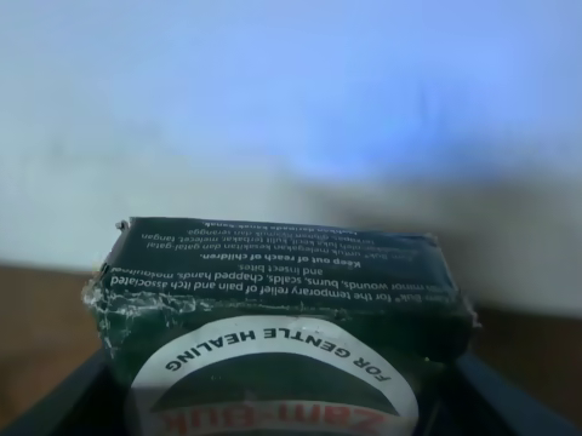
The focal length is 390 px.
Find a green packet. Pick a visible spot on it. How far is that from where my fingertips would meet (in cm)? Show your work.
Where the fingertips would meet: at (262, 360), depth ≈ 9.5 cm
Green packet: at (286, 328), depth ≈ 6.3 cm
Ahead = object depth - fingertip depth = 6.3 - 9.5 = -3.2 cm
Right of the fingertips ≈ 0.4 cm
Down from the fingertips ≈ -1.7 cm
Straight-line distance = √(ahead² + right² + down²) = √((-3.2)² + 0.4² + (-1.7)²) = 3.6 cm
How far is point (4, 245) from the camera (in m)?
0.364
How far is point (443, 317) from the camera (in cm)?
6.2
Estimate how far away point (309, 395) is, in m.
0.069
